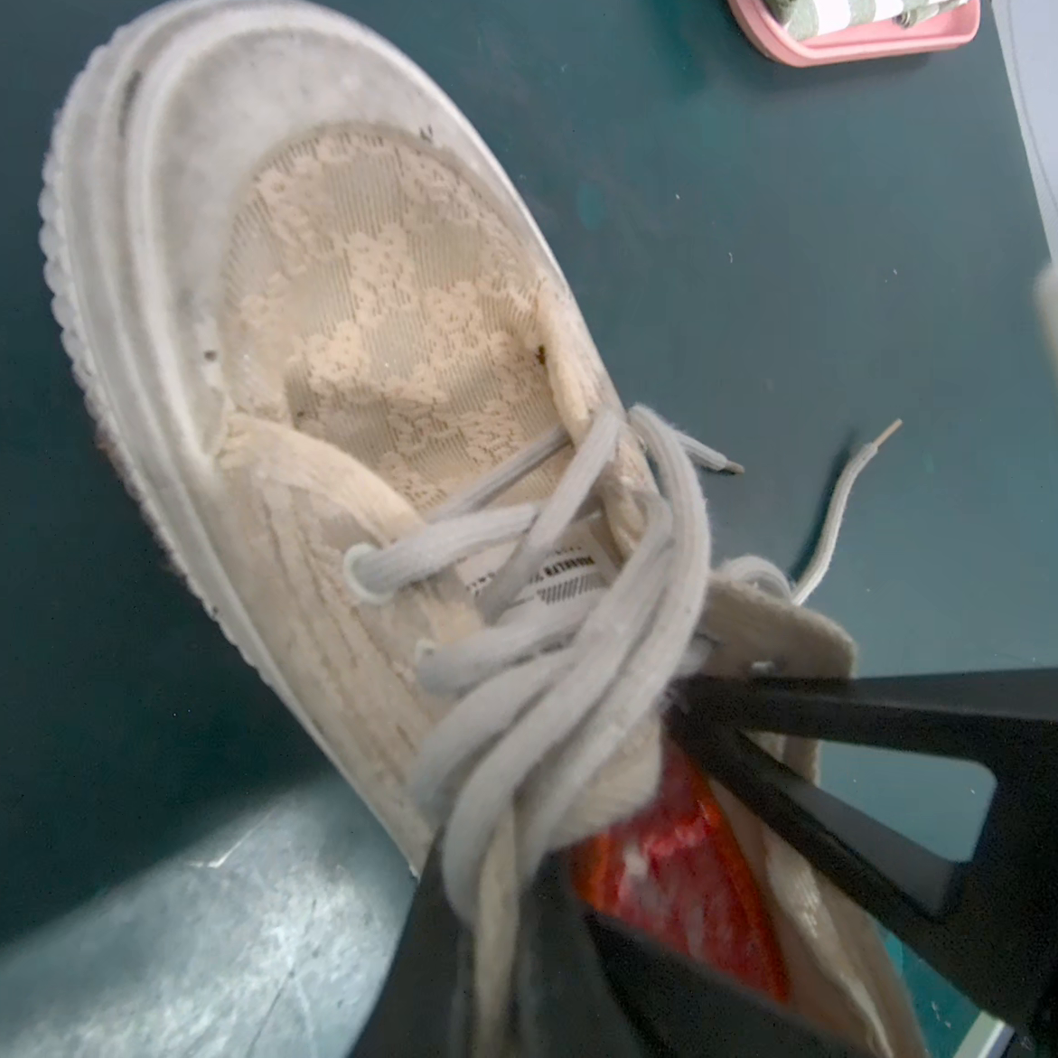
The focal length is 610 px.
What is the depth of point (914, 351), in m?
0.282
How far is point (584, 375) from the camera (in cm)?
12.4
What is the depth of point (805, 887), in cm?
12.3
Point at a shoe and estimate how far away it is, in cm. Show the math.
Position in the image: (382, 450)
Edge pixels: (205, 604), (599, 358)
Size in pixels = sqrt((599 - 205)^2 + (604 - 358)^2) = 464 px
Physical size ≈ 8.6 cm
Distance = focal length * physical size / size in pixels = 610 * 8.6 / 464 = 11.3 cm
